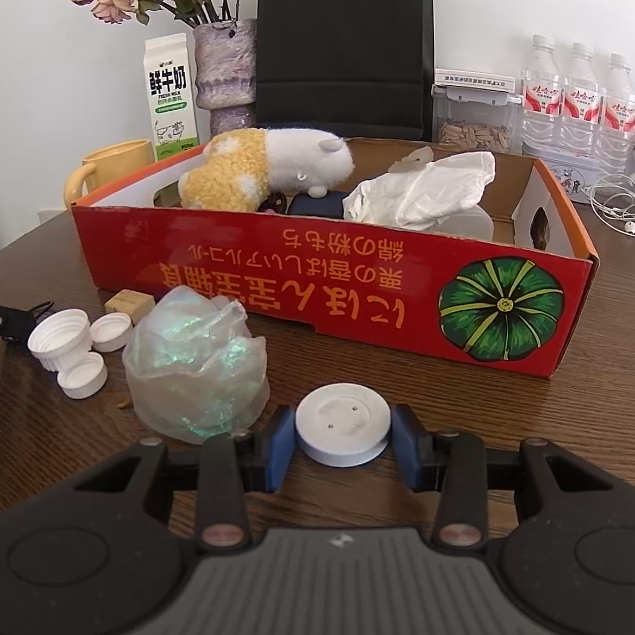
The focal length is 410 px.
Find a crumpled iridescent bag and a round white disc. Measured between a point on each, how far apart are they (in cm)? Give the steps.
Crumpled iridescent bag: at (195, 363), depth ≈ 13.6 cm
Round white disc: at (343, 431), depth ≈ 13.9 cm
Offset in the image plane ≈ 5.7 cm
Depth offset = 13.9 − 13.6 = 0.3 cm
Distance = √(offset in the image plane² + depth offset²) = √(5.7² + 0.3²) = 5.7 cm
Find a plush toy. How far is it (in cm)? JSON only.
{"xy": [266, 168], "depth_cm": 28.7}
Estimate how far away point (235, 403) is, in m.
0.154
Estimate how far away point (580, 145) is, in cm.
47.1
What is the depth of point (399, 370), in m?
0.202
